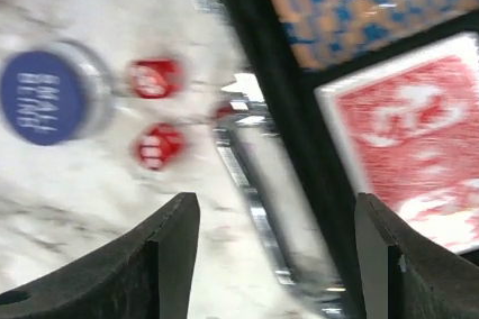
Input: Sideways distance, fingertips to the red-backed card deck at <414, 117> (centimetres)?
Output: 5.4 centimetres right
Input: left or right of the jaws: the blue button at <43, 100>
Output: Left
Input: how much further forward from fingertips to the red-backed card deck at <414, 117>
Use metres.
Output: 0.055 metres
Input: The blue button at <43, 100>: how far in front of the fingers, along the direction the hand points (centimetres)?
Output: 8.8 centimetres
